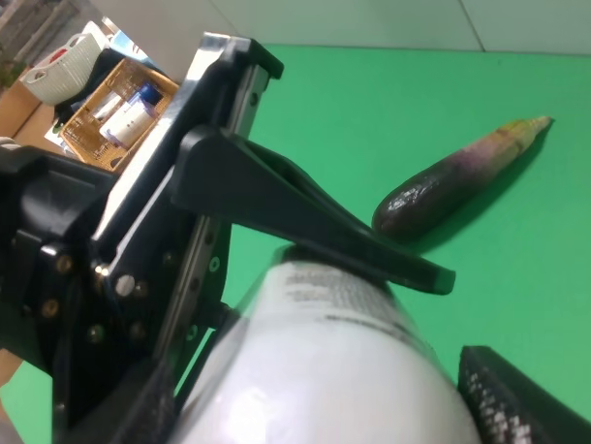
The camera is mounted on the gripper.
farther from camera: point column 368, row 31 or point column 480, row 207?
point column 368, row 31
Is it the case that point column 32, row 50 is closer to the camera than point column 575, row 20?
no
Tell me the distance from the camera to point column 264, row 217.
roughly 153 mm
